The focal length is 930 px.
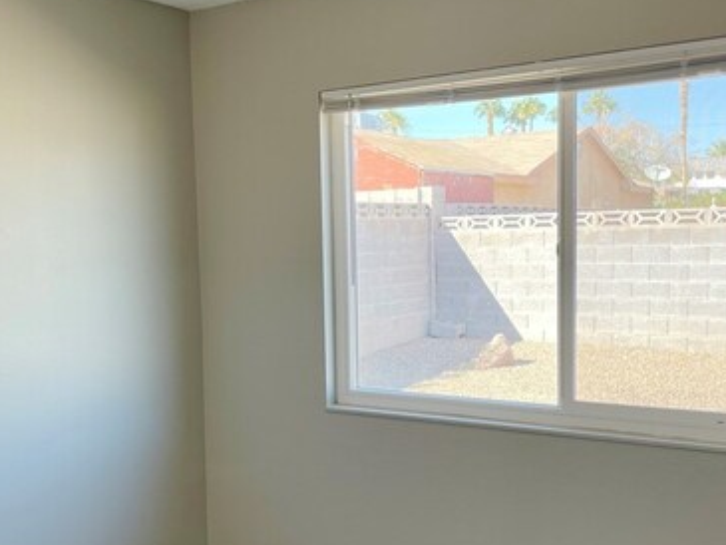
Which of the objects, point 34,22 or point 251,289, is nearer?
point 34,22

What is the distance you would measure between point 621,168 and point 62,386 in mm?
1915

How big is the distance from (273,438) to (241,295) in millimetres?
561

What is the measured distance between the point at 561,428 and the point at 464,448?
1.11 ft

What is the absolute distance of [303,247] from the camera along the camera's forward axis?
338cm

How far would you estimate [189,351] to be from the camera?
3.58 m

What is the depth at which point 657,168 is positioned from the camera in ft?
9.17

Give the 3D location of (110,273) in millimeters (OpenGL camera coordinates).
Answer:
(-891, -3, -3219)

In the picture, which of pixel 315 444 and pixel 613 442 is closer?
pixel 613 442

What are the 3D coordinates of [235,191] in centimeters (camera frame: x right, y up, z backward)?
(-48, 30, -351)

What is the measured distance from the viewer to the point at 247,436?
3.55 metres

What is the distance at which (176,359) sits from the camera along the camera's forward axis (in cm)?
351

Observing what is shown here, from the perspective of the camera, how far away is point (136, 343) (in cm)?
333

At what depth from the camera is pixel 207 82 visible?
3.55 metres

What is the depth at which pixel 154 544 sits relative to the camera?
3414mm

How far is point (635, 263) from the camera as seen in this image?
284 cm

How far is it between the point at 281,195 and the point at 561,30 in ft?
3.72

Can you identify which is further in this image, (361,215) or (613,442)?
(361,215)

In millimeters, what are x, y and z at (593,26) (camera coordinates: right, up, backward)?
(668, 712, -2813)

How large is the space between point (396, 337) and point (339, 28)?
109cm

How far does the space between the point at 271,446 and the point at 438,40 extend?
5.21 ft
